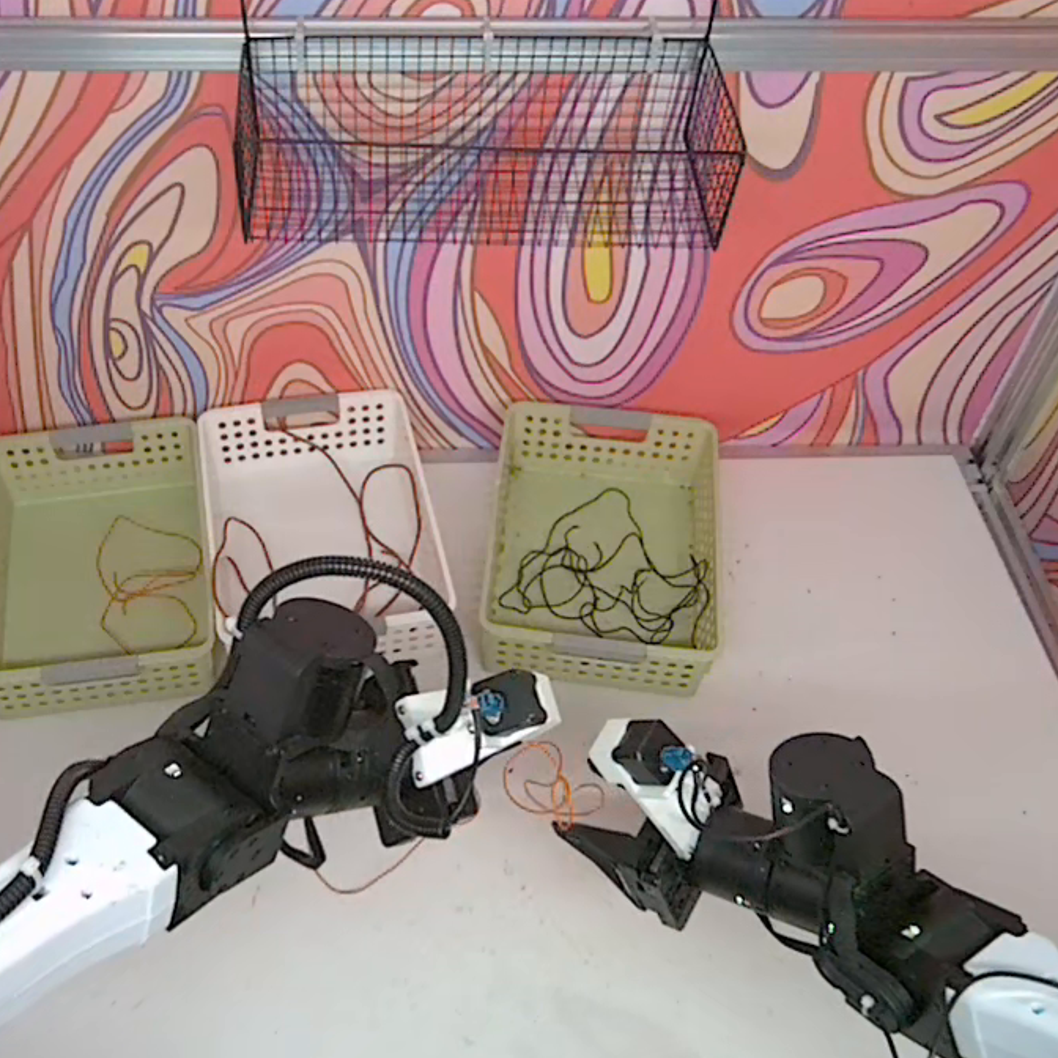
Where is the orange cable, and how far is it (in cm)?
(153, 595), 109.7 cm
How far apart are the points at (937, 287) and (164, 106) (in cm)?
76.0
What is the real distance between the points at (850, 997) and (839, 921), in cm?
4.1
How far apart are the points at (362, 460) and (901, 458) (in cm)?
61.1
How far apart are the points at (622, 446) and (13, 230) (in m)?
0.632
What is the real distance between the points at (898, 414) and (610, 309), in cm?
36.9
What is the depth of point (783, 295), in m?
1.153
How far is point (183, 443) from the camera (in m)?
1.166
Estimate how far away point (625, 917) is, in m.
0.910
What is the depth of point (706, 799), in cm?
73.7
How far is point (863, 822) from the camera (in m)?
0.614
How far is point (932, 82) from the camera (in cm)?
99.5
